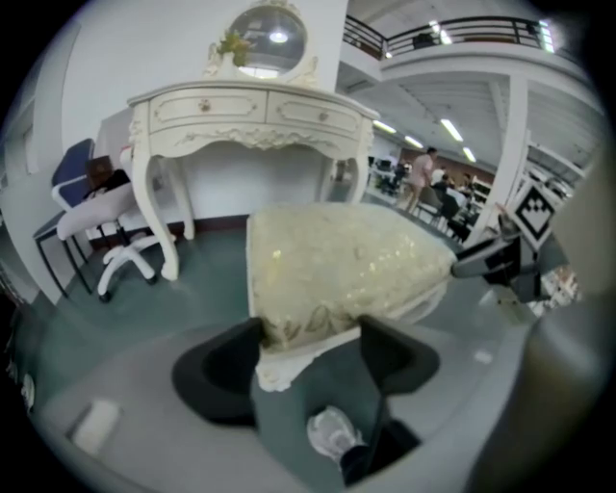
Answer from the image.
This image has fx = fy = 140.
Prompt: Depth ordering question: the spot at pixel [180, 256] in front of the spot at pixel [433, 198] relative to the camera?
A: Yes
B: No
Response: A

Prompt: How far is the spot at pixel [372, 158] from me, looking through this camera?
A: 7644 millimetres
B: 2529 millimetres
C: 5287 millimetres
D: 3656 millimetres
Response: C

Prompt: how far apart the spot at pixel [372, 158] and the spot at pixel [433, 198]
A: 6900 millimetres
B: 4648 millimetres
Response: B

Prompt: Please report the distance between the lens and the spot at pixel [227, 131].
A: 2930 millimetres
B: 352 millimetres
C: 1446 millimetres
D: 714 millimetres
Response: B

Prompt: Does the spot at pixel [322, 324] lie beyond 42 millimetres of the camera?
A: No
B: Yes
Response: B

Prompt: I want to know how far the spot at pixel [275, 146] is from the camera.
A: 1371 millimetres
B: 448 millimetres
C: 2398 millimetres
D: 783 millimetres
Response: B

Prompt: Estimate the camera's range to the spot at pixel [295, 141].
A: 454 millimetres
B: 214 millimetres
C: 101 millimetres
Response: A

